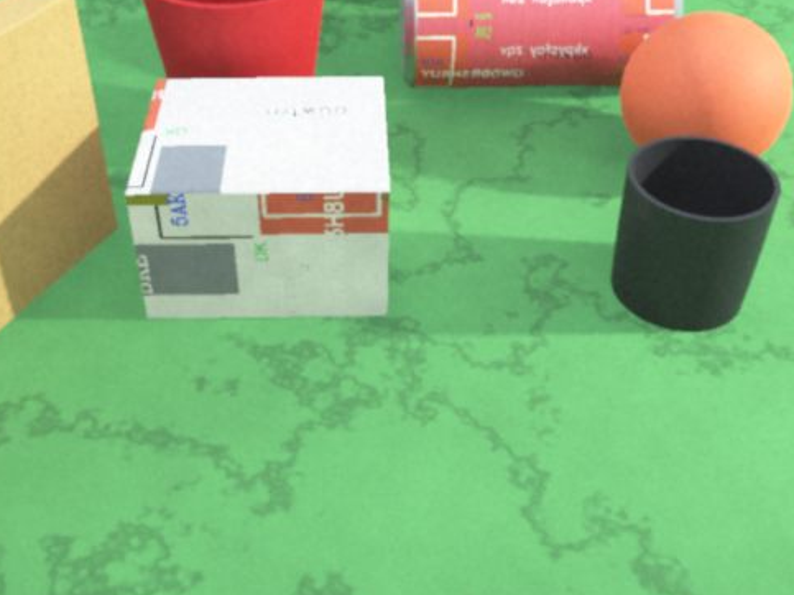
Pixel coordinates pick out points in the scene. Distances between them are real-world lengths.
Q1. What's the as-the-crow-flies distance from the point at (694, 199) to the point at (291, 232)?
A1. 6 inches

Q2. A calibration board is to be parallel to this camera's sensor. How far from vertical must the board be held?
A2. 42°

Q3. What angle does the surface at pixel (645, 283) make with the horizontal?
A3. 88°

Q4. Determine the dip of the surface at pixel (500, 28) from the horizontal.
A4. 73°

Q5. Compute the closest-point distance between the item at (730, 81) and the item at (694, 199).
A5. 1 inch

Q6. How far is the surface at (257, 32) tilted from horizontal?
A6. 82°

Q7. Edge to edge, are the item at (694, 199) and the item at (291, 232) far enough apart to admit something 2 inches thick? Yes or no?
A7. yes

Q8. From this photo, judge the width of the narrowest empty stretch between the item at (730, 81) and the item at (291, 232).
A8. 4 inches

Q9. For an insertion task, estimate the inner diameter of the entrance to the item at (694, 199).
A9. 2 inches

